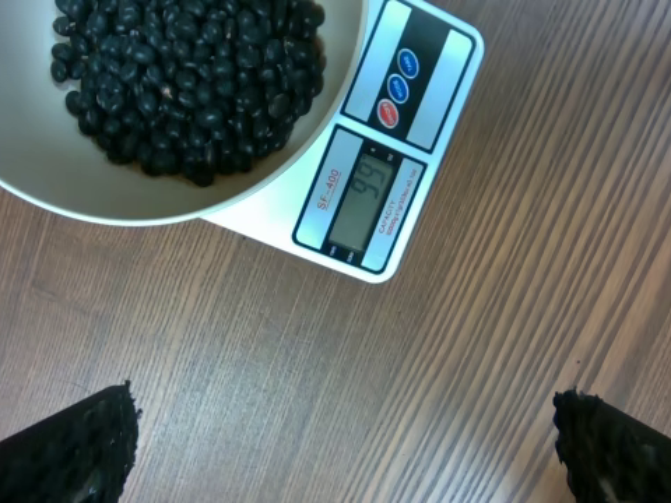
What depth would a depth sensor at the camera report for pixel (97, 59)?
8.5 in.
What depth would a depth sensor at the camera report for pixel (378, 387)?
11.1 in.
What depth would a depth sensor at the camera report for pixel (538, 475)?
11.4 in.
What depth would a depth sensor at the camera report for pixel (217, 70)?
8.1 in.
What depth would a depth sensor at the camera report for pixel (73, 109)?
8.6 in.
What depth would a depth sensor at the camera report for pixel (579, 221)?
10.7 in.
